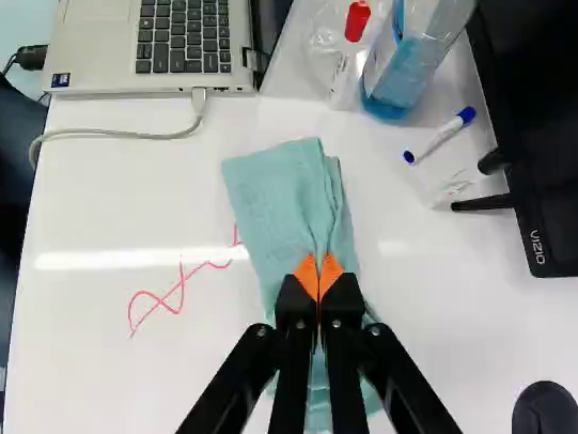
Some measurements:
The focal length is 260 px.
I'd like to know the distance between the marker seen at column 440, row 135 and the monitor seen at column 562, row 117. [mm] 115
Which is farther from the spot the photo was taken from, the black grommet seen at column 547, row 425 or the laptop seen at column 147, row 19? laptop
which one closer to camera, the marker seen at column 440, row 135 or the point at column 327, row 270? point at column 327, row 270
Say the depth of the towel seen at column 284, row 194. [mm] 201
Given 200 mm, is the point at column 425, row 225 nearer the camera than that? no
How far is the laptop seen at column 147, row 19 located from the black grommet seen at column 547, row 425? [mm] 631
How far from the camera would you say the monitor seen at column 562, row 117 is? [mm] 196
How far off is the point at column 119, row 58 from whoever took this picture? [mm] 306
